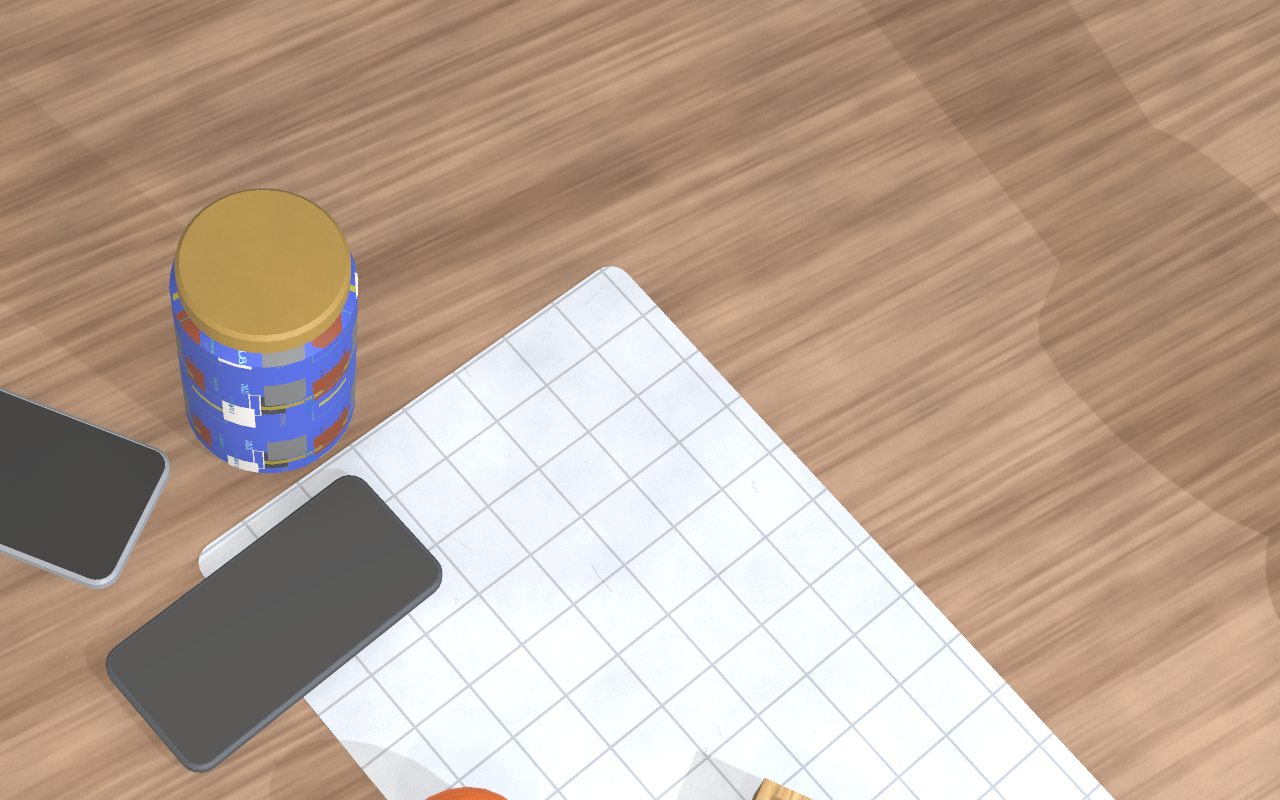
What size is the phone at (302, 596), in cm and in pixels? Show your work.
Actual span ≈ 14.7 cm
Edges: (146, 721), (399, 520)
Apparent span = √((399 - 146)² + (721 - 520)²) = 323 px
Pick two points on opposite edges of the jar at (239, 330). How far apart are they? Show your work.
Actual span ≈ 7.7 cm
Edges: (175, 330), (356, 330)
Apparent span = 356 - 175 = 181 px
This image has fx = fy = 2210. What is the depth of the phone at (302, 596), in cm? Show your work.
Depth = focal length · actual span / apparent span = 2210 · 14.7 / 323 = 100.6 cm
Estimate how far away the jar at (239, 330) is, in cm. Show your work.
Depth = focal length · actual span / apparent span = 2210 · 7.7 / 181 = 94.0 cm
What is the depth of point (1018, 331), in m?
1.138
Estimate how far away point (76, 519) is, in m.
1.022
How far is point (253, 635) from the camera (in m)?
1.008
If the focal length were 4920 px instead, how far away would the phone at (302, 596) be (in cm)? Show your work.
Depth = focal length · actual span / apparent span = 4920 · 14.7 / 323 = 223.9 cm
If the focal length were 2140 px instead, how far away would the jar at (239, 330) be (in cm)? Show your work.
Depth = focal length · actual span / apparent span = 2140 · 7.7 / 181 = 91.0 cm
